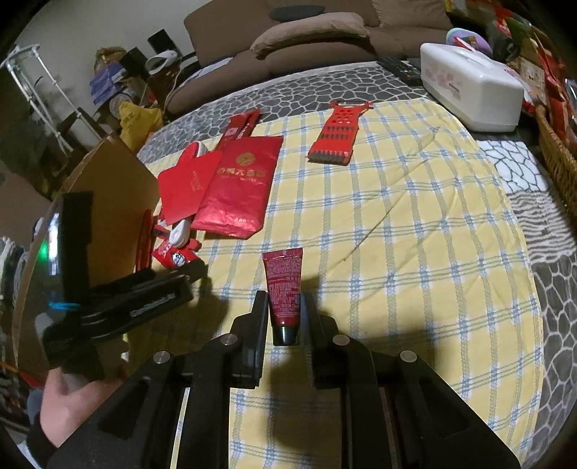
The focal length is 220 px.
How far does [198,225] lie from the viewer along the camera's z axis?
0.744 ft

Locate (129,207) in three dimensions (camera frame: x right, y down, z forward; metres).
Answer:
(-0.223, -0.047, 0.264)

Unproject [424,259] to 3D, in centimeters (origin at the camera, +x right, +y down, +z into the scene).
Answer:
(11.5, 1.6, 15.4)

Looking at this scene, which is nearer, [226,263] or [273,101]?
[226,263]

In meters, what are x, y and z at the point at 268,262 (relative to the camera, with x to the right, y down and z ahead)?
(-0.009, 0.014, 0.133)

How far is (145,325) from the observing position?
8.20 inches

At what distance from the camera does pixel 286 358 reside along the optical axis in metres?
0.153

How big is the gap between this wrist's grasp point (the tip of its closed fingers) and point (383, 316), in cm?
7.8

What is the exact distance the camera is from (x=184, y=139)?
43.7 cm

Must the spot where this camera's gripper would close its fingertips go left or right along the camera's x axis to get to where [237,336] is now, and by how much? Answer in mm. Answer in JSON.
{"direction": "left", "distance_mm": 20}

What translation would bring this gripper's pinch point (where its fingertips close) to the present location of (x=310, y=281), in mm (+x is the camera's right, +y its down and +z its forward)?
(21, -2, 50)

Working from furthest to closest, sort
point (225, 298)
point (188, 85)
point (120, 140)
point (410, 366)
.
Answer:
point (188, 85) > point (120, 140) > point (225, 298) > point (410, 366)

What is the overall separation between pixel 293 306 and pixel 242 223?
0.424ft

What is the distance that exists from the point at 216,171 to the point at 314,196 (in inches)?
5.06

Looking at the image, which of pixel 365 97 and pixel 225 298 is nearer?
pixel 225 298

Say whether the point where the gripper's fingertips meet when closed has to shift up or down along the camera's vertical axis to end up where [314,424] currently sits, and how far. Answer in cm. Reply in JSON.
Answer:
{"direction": "down", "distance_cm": 9.7}

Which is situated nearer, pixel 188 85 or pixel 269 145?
pixel 269 145

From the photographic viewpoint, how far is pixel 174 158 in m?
0.397

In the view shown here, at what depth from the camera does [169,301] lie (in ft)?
0.443

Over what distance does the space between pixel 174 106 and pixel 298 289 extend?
49.87 inches

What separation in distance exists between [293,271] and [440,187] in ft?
0.575

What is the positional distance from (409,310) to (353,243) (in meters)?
0.074

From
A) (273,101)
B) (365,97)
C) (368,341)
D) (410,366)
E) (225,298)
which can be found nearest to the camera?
(410,366)

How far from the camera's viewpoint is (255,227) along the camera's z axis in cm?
22.4

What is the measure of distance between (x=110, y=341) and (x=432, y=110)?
44.6cm

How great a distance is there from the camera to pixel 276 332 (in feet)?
0.377

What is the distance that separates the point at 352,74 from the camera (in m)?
0.373
